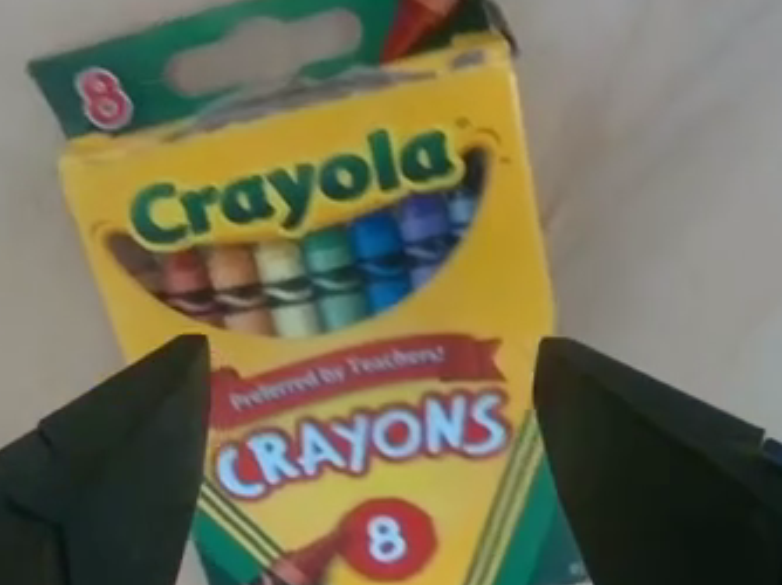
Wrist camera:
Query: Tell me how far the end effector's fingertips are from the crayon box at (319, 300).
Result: 0.013 m.
